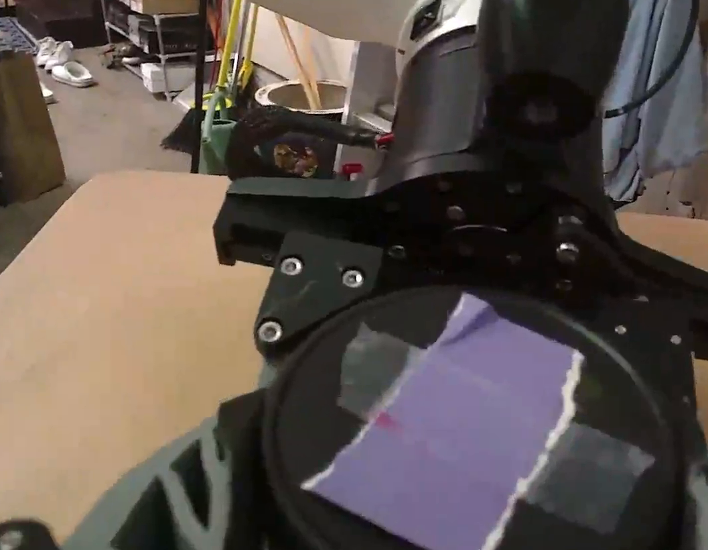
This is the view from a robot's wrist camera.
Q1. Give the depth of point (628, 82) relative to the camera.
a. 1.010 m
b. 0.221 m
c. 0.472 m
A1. a.

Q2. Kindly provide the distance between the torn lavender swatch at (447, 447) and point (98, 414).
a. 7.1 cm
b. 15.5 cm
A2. b.

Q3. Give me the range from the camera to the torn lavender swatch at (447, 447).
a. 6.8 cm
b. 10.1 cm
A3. b.

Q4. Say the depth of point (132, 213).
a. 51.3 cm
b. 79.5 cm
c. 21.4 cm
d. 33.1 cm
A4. d.

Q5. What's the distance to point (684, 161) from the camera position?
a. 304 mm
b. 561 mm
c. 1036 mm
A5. c.

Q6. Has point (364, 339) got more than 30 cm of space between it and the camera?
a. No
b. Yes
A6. a.

